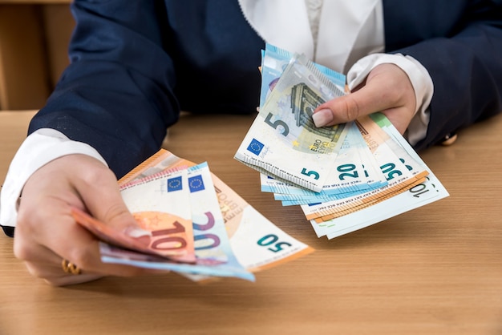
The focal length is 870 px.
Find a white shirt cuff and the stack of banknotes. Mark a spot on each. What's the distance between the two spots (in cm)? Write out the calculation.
White shirt cuff: at (415, 80), depth ≈ 73.9 cm
Stack of banknotes: at (190, 224), depth ≈ 59.0 cm
Gap across the image ≈ 21.4 cm
Depth gap = 73.9 - 59.0 = 14.9 cm
Distance = √(gap across the image² + depth gap²) = √(21.4² + 14.9²) = 26.1 cm
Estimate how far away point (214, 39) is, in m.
0.82
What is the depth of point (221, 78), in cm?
84.8
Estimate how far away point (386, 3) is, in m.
0.81
